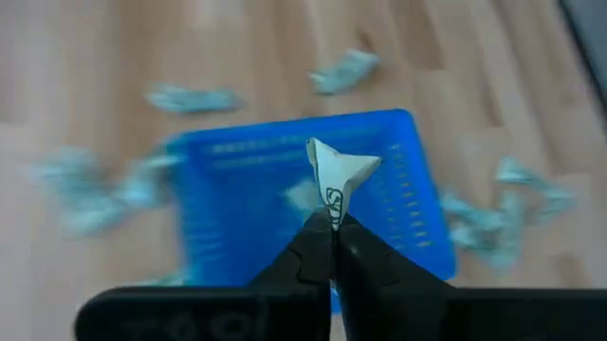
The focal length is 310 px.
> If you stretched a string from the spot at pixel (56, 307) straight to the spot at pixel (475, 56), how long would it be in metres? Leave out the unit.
0.392
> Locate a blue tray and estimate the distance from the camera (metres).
(219, 218), 0.210 m
